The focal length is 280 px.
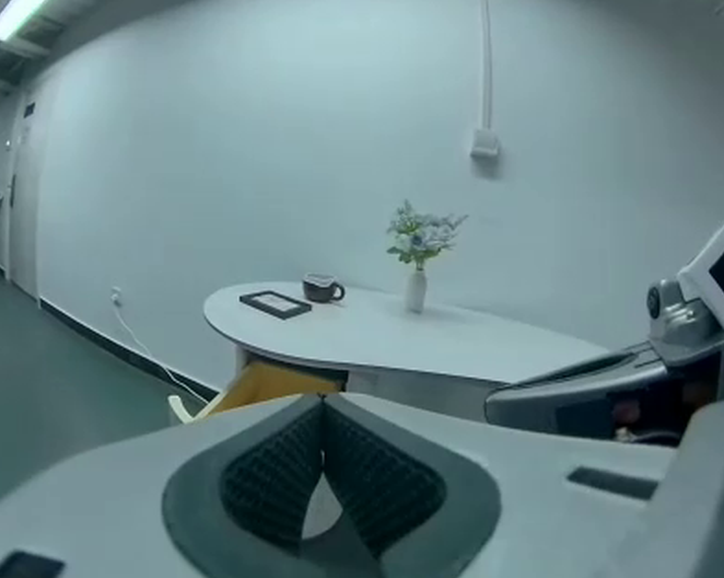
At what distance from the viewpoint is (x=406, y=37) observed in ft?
2.77

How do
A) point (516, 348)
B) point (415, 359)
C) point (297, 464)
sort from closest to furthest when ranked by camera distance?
1. point (297, 464)
2. point (415, 359)
3. point (516, 348)

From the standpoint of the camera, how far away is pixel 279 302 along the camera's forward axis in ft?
2.21

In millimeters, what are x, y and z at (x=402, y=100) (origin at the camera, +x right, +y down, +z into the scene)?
(169, -686, 896)

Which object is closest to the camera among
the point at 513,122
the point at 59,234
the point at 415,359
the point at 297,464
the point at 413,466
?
the point at 413,466

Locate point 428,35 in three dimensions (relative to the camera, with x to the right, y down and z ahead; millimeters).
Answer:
(296, -963, 832)

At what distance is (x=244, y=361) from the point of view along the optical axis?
0.62m

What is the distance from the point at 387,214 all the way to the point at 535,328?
639 mm

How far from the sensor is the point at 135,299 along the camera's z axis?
1196 millimetres

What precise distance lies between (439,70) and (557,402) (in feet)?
3.76

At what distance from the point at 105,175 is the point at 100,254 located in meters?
0.48

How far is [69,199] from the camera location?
3.841 feet

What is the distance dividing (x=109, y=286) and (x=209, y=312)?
1.29m

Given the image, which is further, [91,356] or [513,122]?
[91,356]

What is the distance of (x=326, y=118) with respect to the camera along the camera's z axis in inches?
36.88

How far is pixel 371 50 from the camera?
34.12 inches

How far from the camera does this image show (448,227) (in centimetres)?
73.3

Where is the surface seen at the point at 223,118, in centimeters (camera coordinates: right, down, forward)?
(-58.5, -74.5, 98.0)

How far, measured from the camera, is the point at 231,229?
3.476 feet

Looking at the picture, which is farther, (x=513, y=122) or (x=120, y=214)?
(x=120, y=214)

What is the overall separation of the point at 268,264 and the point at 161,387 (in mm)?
943

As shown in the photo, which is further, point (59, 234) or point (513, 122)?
point (59, 234)

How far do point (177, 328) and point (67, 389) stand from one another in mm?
703
